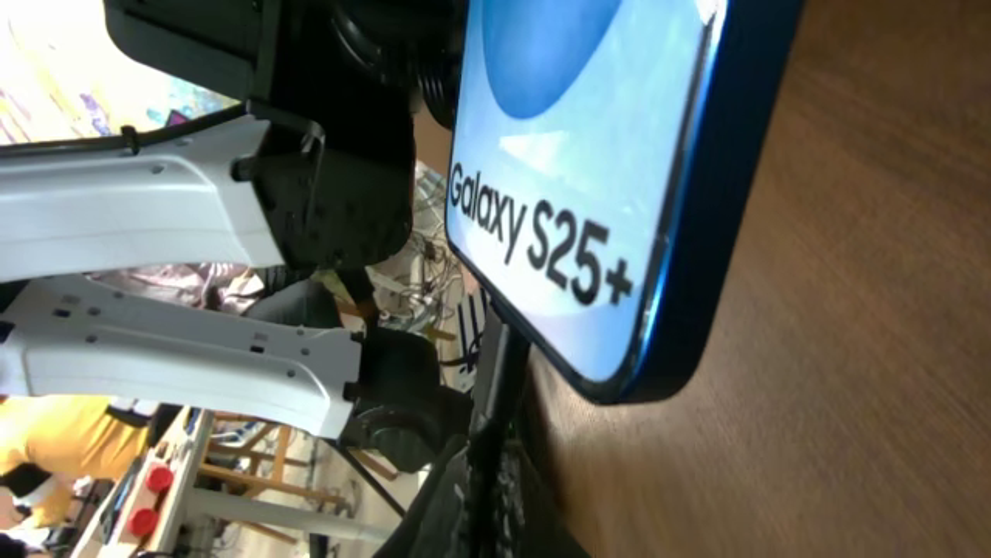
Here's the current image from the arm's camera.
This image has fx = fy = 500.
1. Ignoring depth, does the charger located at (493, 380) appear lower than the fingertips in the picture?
no
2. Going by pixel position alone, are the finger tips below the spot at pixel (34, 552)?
no
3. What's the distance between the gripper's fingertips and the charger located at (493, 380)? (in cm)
2.3
